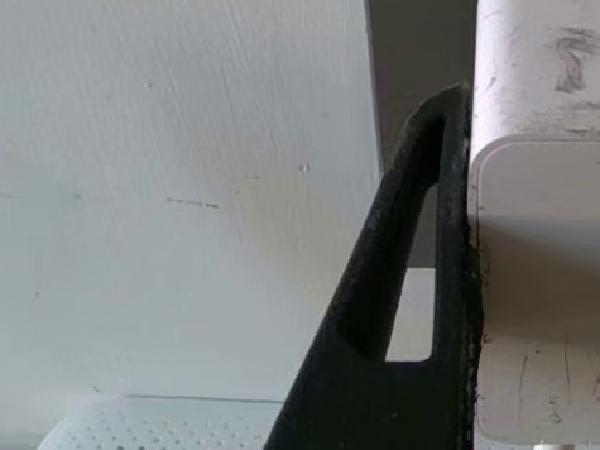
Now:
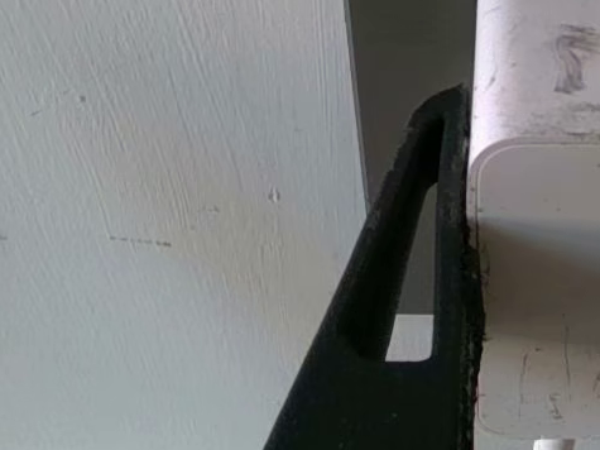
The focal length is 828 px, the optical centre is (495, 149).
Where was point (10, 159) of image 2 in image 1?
[88, 133]
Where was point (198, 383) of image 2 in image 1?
[236, 322]
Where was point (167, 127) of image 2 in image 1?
[217, 109]
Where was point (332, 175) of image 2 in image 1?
[353, 151]
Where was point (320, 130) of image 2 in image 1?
[343, 115]
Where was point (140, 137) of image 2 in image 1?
[195, 117]
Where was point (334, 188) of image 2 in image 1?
[353, 163]
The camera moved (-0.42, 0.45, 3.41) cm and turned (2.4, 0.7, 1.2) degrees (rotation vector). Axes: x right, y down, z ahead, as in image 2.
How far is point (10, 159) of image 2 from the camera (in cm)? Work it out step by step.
Match in image 1: (88, 133)
Lens distortion: small
With the camera's turn undone = (88, 133) rotated by (-2.4, -0.7, -1.2) degrees = (75, 176)
Parallax in x = 75 - 10 = 65 px
Pixels from centre = 75 - 495 = -420 px
Depth = (focal length · move right - pixels from centre · move ahead) / parallax = (828 · (-0.42) - (-420) · 3.41) / 65 = (-347.76 - (-1432.2)) / 65 = 1084.44 / 65 = 16.7 cm
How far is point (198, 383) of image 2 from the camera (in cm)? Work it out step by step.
Match in image 1: (236, 322)
Lens distortion: small
With the camera's turn undone = (236, 322) rotated by (-2.4, -0.7, -1.2) degrees = (226, 365)
Parallax in x = 226 - 198 = 28 px
Pixels from centre = 226 - 495 = -269 px
Depth = (focal length · move right - pixels from centre · move ahead) / parallax = (828 · (-0.42) - (-269) · 3.41) / 28 = (-347.76 - (-917.29)) / 28 = 569.53 / 28 = 20.3 cm
